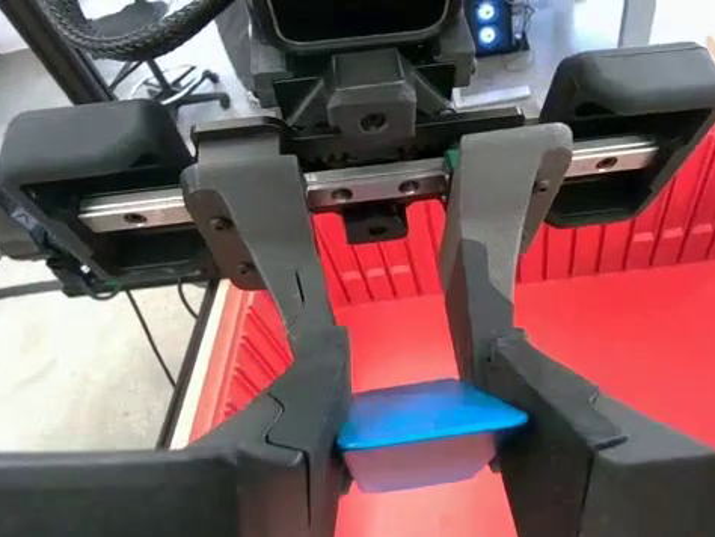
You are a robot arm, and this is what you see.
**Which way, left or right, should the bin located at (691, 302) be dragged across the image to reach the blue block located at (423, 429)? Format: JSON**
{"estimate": "left"}

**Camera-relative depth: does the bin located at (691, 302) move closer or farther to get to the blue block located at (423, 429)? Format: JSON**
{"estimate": "closer"}

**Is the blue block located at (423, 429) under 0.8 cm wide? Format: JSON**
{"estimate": false}

